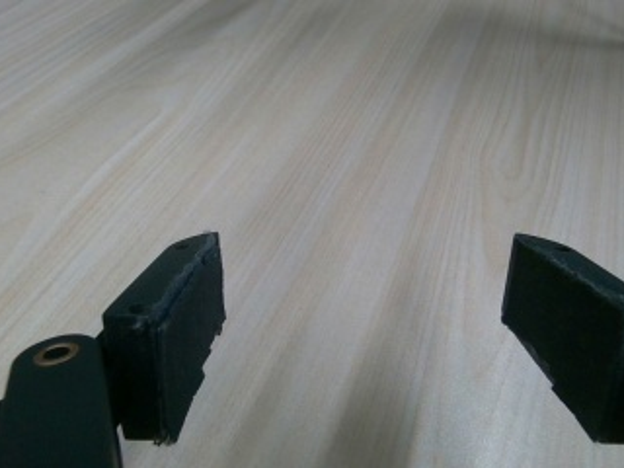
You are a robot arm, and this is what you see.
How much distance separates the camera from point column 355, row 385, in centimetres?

13.1 cm.

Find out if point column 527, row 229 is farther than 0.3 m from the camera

nope

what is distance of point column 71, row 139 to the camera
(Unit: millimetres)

Its depth is about 185 mm.

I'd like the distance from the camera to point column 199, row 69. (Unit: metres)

Its depth is about 0.219 m.

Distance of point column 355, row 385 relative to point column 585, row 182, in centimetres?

14.4 cm

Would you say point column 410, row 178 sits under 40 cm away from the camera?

yep

